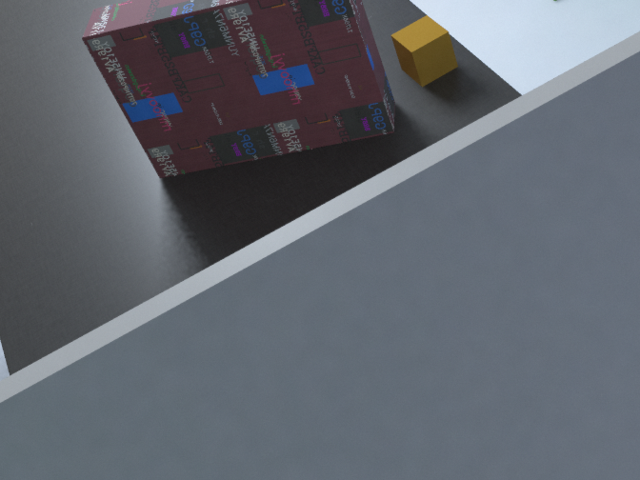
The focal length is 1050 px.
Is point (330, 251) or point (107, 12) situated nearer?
point (330, 251)

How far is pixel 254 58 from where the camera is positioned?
3.467 ft

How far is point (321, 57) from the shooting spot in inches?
41.33

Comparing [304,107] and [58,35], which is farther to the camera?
[58,35]

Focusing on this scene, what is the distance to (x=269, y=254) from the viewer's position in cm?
73.3

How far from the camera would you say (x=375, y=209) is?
74.8 cm

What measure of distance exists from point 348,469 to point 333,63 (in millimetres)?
405

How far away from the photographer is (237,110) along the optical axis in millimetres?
1105

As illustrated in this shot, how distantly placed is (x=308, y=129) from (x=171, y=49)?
16.6cm

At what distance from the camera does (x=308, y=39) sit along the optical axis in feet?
3.40

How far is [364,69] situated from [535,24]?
153.8 centimetres

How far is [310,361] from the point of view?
31.86 inches

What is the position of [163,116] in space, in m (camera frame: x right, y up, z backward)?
(-0.167, 0.131, -1.119)

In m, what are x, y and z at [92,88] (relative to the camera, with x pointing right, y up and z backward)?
(-0.296, 0.198, -1.370)

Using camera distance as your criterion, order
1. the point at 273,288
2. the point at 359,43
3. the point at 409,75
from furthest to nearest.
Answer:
the point at 409,75
the point at 359,43
the point at 273,288

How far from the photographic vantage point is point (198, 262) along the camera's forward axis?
1063mm

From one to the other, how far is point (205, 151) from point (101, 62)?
150mm
